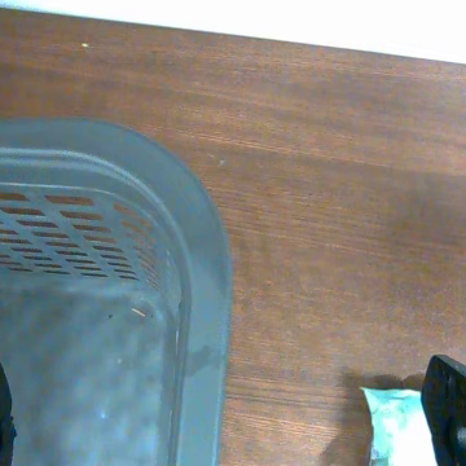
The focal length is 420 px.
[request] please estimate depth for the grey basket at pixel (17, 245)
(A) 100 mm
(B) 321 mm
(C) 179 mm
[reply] B
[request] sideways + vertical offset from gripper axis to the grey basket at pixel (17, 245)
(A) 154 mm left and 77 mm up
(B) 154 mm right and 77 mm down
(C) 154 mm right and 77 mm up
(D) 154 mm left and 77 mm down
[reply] D
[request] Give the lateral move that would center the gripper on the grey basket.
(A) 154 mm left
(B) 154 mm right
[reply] A
